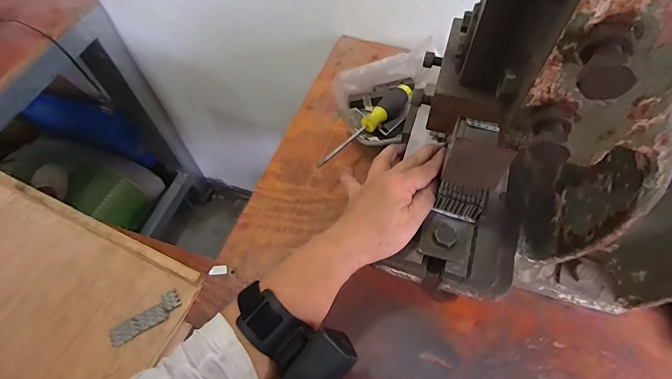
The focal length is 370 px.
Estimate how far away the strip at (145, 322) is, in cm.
44.1
